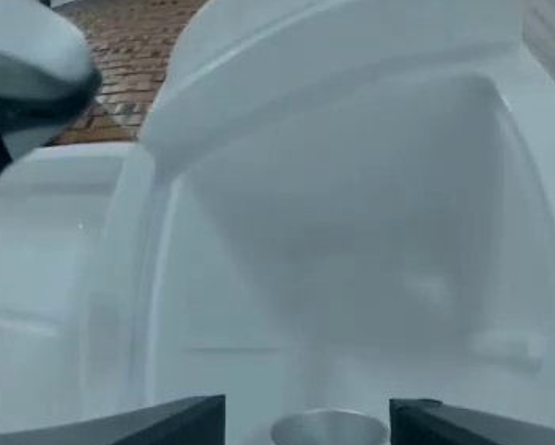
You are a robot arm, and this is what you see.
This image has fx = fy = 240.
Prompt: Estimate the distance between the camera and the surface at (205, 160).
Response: About 0.219 m.

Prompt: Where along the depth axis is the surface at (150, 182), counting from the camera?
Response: About 0.207 m.

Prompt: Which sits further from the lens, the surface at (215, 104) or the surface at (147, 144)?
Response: The surface at (147, 144).

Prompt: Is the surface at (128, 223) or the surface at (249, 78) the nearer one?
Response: The surface at (249, 78).

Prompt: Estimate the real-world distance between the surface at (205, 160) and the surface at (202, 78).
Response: About 0.073 m.

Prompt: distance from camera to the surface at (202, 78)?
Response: About 0.164 m.

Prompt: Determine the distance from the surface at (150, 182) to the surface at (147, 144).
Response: About 0.039 m.

